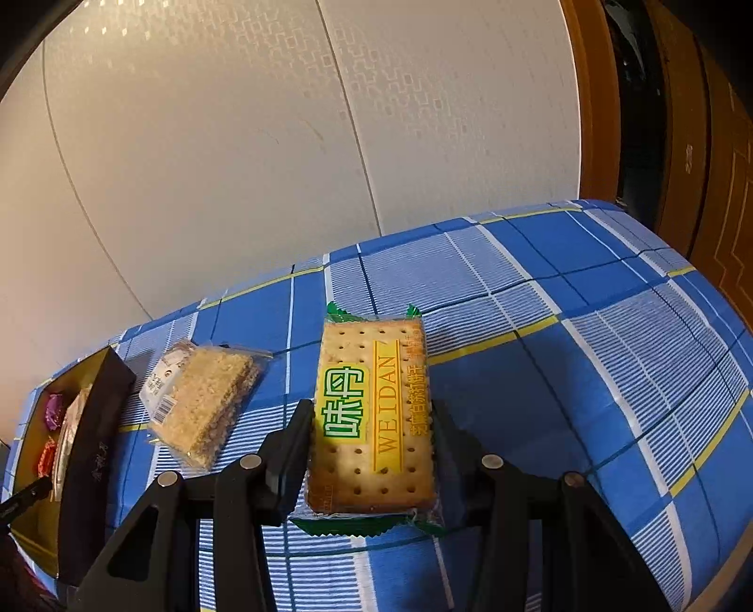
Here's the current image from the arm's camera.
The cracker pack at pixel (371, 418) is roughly 45 mm across.
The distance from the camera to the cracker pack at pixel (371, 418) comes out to 107 mm.
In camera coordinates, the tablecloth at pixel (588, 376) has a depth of 150 mm.
